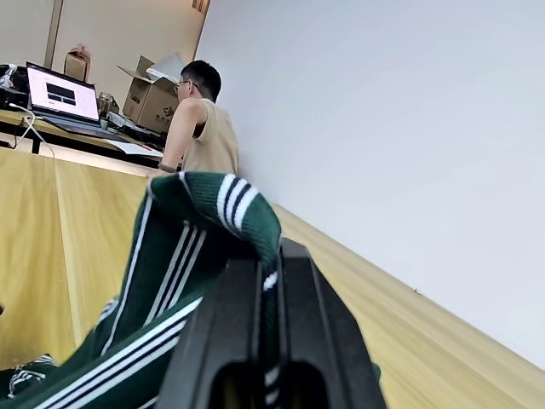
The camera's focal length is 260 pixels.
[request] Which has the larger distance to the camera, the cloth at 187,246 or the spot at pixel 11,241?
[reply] The spot at pixel 11,241.
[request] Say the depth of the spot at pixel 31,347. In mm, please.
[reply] 233 mm.
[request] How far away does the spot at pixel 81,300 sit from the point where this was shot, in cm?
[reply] 30.1 cm.
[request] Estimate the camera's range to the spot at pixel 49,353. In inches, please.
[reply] 9.3 in.
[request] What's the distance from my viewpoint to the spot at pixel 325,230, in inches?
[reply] 36.0 in.
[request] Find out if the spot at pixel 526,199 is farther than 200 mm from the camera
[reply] Yes.
